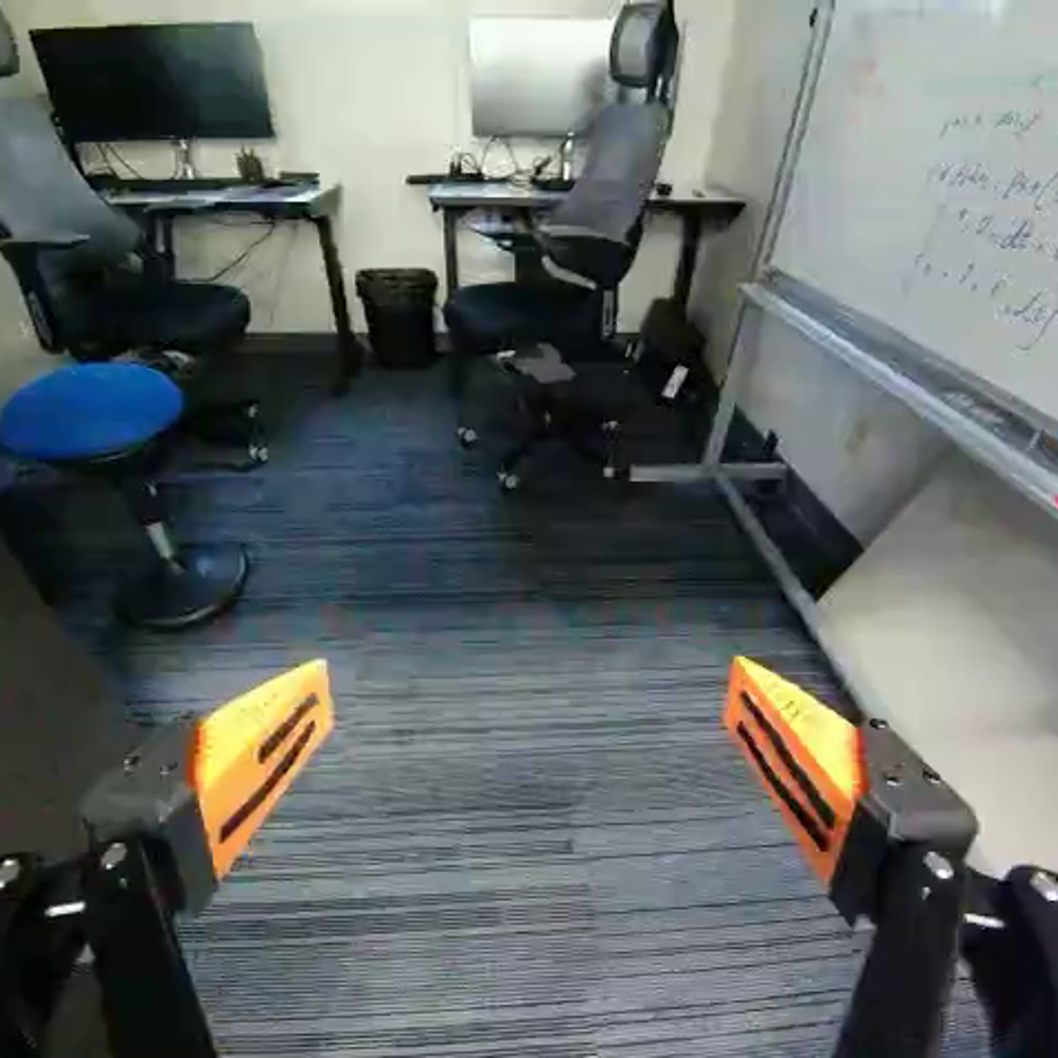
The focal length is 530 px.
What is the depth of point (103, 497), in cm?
179.0
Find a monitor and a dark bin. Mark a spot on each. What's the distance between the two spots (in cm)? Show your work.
Monitor: at (178, 78), depth ~ 200.5 cm
Dark bin: at (395, 298), depth ~ 251.8 cm
Offset in the image plane ~ 97.0 cm
Depth offset = 251.8 - 200.5 = 51.3 cm
Distance = sqrt(offset in the image plane**2 + depth offset**2) = sqrt(97.0**2 + 51.3**2) = 109.7 cm
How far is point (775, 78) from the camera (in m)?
1.884
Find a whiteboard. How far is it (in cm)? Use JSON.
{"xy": [997, 198], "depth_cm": 74.6}
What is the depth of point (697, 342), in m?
2.366
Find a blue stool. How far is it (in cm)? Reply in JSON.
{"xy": [100, 420], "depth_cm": 103.6}
